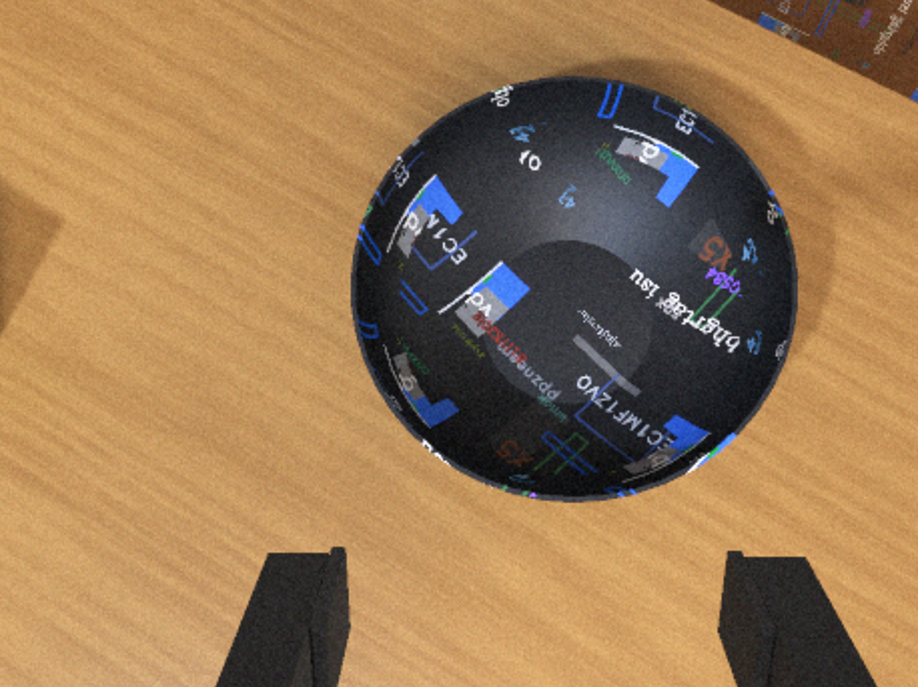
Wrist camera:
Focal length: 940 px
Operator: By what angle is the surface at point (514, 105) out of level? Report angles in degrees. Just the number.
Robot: 80
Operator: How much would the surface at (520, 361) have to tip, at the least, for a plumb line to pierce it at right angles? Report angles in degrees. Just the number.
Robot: 0
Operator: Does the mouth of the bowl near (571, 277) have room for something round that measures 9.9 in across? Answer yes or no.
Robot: no
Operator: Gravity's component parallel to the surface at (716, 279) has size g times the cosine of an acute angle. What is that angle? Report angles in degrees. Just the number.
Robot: 47
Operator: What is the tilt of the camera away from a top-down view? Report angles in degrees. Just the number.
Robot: 15
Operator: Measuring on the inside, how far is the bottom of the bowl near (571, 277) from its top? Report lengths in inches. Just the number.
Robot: 2.2
